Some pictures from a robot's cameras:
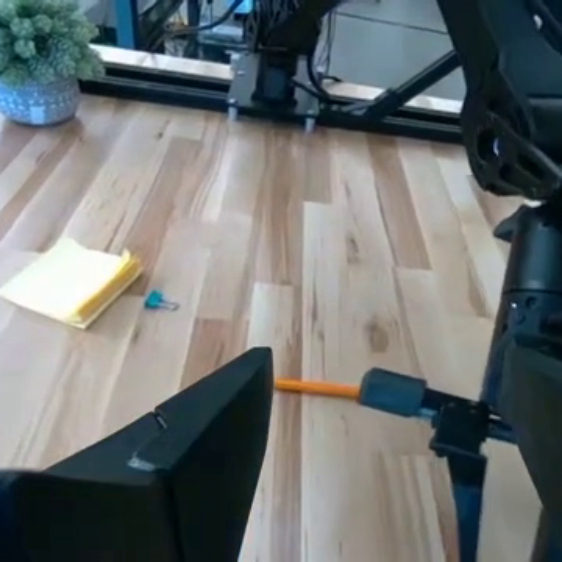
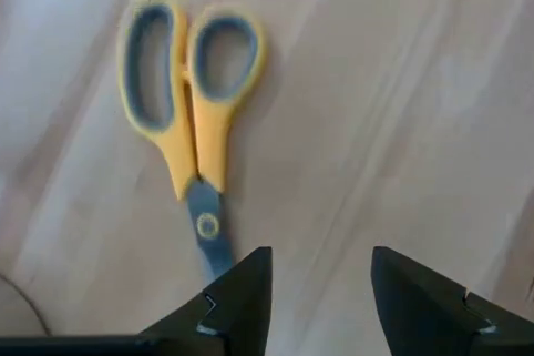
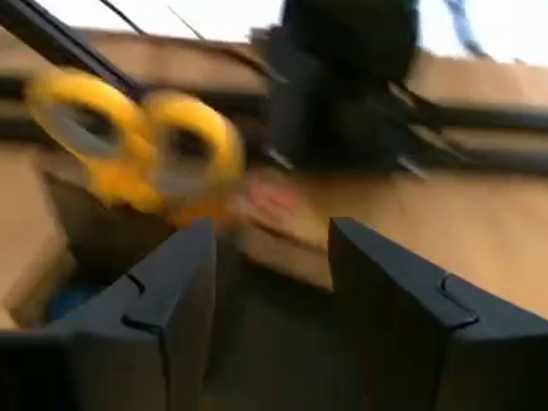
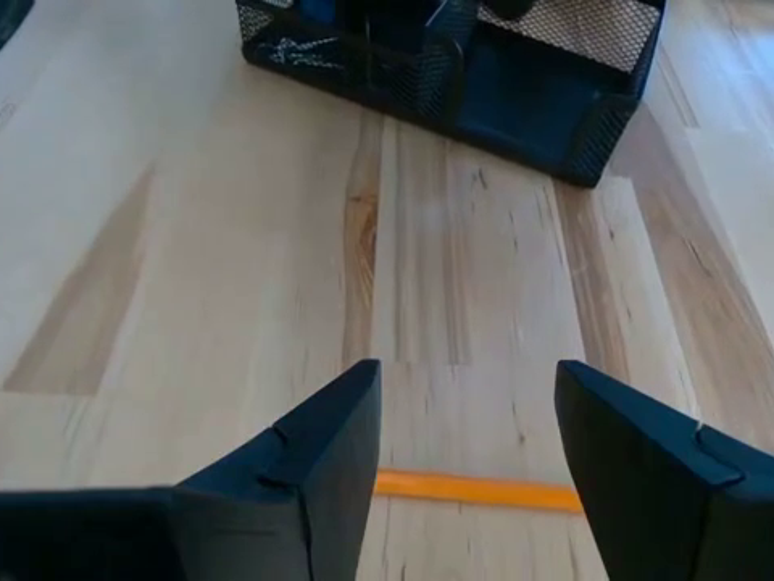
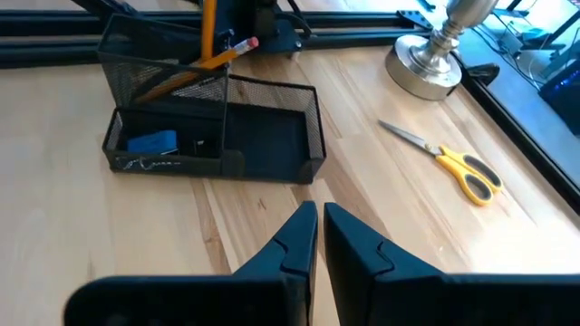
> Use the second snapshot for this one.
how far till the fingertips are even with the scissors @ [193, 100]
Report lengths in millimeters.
About 94 mm.
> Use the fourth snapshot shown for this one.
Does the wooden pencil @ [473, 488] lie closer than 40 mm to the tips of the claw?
nope
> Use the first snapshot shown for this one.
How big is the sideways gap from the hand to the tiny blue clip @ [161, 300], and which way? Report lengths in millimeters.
It's 172 mm to the left.
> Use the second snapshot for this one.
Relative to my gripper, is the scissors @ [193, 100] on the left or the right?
That's left.
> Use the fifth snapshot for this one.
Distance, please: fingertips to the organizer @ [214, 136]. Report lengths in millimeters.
My estimate: 227 mm.
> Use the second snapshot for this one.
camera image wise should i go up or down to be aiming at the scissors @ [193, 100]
Shift up.
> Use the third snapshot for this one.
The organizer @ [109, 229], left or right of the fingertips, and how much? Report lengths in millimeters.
About 80 mm to the left, I think.
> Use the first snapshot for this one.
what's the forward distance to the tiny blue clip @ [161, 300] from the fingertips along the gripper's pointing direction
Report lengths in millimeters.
Looks like 297 mm.
